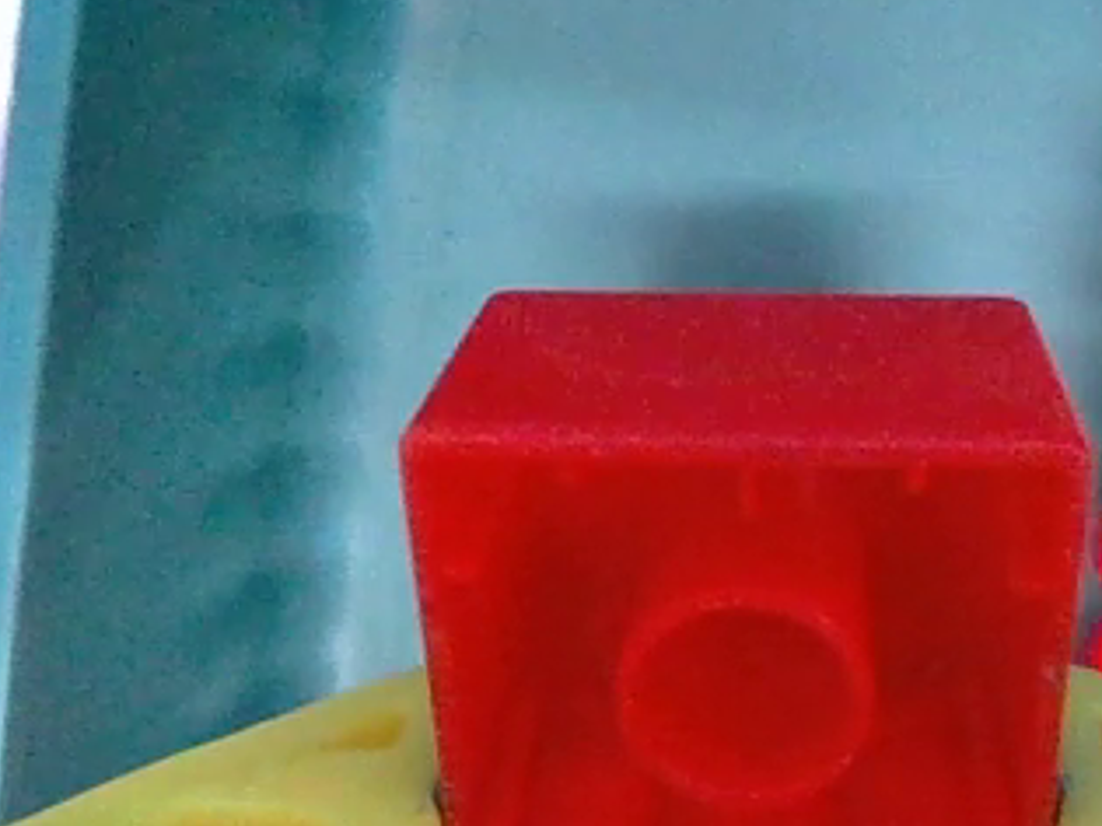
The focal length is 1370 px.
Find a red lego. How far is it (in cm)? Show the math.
Location: (753, 544)
Opposite edges: (432, 689), (1061, 689)
Span in pixels = 1061 − 432 = 629 px
Real span ≈ 2.9 cm
Distance = focal length × real span / span in pixels = 1370 × 2.9 / 629 = 6.3 cm
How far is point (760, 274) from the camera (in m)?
0.181
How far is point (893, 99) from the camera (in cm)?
18.0
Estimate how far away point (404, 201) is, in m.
0.180
